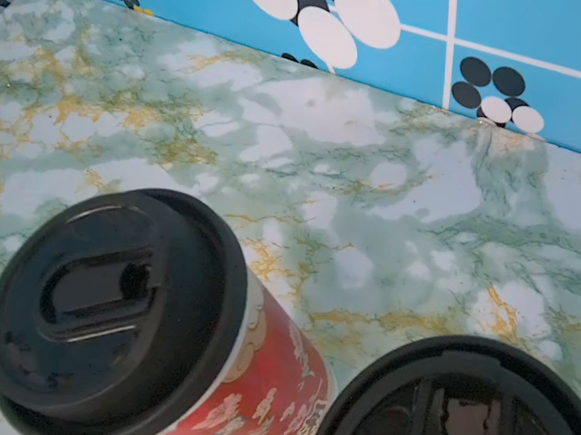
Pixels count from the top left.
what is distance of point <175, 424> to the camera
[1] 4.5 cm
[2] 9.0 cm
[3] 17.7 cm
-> [3] 17.7 cm
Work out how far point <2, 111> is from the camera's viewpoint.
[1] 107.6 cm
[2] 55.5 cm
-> [2] 55.5 cm
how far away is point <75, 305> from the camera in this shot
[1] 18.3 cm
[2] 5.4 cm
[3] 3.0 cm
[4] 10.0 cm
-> [1] 18.3 cm
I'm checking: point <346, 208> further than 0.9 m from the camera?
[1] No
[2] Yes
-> [1] No
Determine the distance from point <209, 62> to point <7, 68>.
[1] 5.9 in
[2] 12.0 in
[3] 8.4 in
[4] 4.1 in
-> [3] 8.4 in
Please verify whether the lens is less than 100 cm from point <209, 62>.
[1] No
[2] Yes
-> [2] Yes
